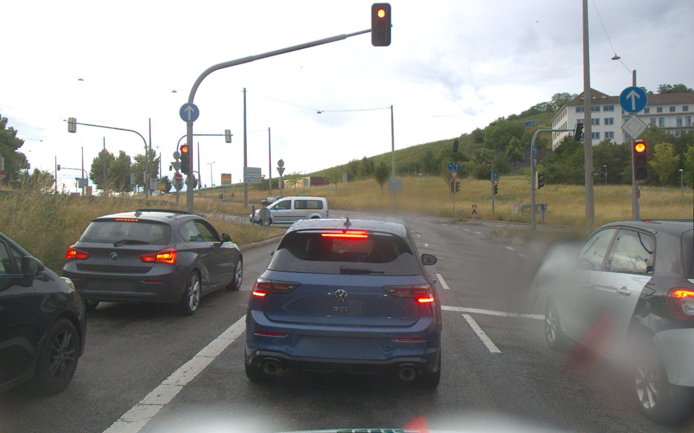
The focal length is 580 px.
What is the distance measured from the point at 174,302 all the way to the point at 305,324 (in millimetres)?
3967

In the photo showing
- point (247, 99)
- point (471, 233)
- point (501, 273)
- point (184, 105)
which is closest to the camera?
point (501, 273)

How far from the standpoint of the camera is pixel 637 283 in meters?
5.01

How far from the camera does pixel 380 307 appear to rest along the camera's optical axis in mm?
4684

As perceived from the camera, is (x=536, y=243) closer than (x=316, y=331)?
No

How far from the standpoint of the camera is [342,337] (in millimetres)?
4628

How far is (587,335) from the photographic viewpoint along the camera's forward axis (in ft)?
19.9

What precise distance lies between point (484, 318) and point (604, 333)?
3.40 metres

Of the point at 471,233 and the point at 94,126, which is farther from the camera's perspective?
the point at 94,126

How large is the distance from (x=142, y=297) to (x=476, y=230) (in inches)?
1137

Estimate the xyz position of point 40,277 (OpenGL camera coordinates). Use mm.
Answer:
(-2266, -447, -4236)

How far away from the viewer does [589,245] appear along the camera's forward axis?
20.7 feet

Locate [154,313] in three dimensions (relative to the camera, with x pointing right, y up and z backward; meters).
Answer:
(-2.77, -1.34, -8.16)

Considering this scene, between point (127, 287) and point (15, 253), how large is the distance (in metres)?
3.53

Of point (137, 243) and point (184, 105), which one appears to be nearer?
point (137, 243)

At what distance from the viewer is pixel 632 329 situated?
504 cm

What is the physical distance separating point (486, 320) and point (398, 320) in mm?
4375

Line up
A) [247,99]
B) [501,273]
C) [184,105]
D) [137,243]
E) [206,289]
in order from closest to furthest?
[137,243], [206,289], [501,273], [184,105], [247,99]

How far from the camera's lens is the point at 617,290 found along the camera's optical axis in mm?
5339

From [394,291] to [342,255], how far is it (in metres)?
0.55

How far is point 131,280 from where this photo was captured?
764 centimetres

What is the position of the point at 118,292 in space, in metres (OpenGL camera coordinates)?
(-3.12, -1.01, -7.77)

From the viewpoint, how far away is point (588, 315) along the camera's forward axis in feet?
19.7
